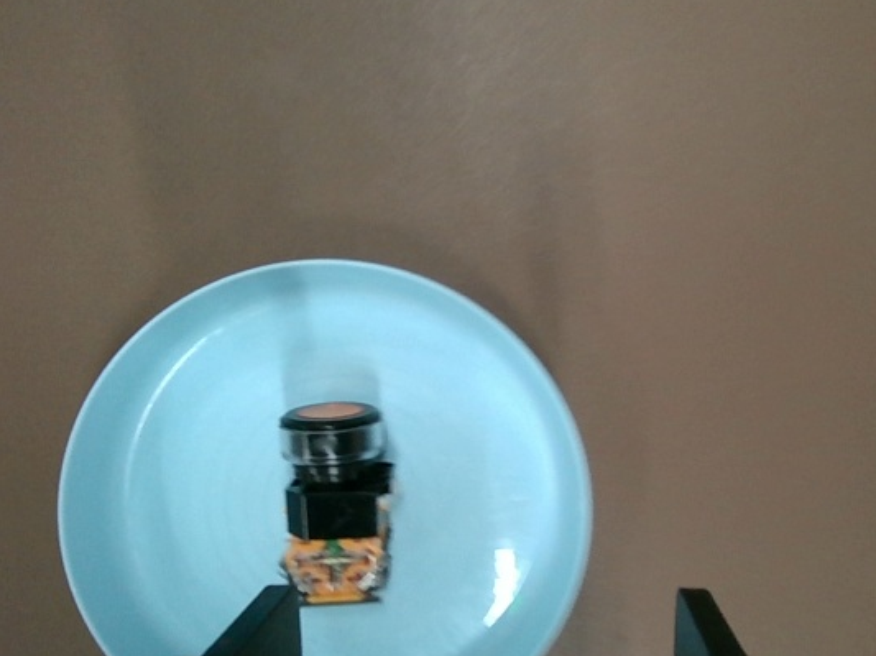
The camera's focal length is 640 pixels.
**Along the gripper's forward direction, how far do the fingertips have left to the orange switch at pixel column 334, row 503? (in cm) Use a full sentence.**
Along the tool axis, the orange switch at pixel column 334, row 503 sits beyond the tool tip by 6 centimeters.

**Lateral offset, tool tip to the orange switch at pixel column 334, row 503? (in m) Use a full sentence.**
The lateral move that lines the hand up with the orange switch at pixel column 334, row 503 is 0.06 meters to the left.

